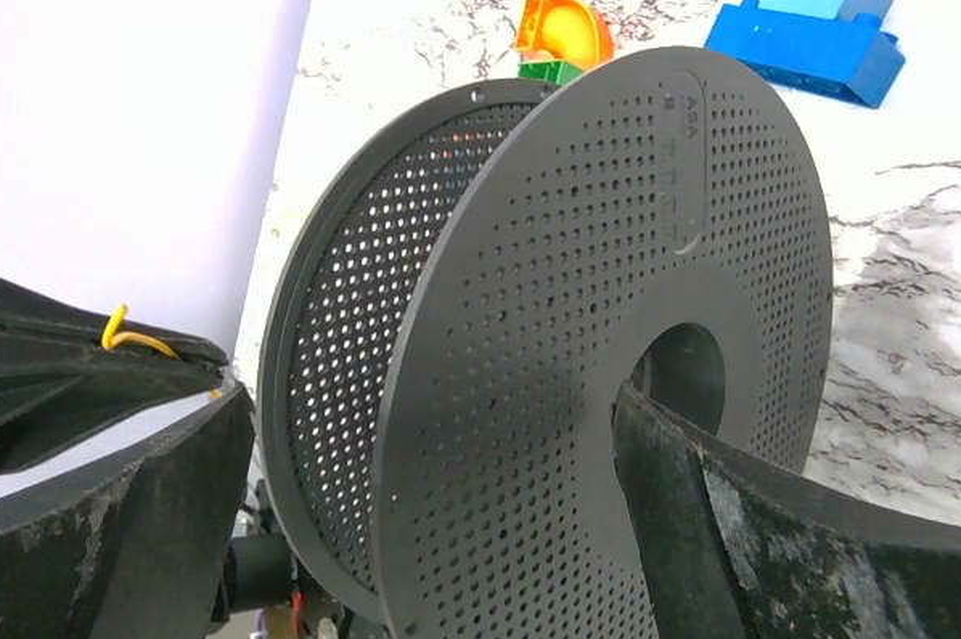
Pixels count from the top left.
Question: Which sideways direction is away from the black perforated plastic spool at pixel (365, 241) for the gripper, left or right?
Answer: right

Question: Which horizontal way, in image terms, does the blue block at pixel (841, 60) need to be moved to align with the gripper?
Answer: left

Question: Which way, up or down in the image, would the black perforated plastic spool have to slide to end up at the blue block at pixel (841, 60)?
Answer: up

